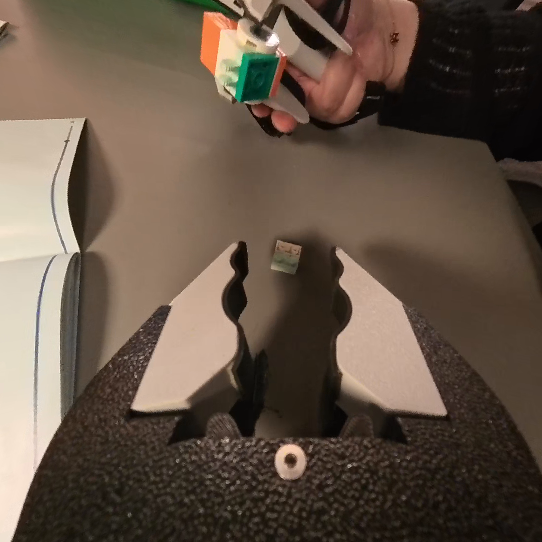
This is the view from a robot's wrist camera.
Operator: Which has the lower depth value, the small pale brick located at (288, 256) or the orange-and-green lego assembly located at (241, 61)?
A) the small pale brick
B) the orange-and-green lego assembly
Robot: B
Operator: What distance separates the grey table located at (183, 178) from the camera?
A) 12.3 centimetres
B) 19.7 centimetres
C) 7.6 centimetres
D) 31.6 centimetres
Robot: B
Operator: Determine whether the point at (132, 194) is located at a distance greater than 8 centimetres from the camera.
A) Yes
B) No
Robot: A
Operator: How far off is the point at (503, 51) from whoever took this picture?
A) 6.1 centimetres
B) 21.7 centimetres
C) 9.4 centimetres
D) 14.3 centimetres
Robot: B
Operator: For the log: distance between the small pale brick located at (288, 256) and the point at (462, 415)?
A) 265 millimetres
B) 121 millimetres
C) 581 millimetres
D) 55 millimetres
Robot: B
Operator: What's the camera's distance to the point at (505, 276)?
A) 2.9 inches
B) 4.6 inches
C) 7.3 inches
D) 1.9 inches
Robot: C
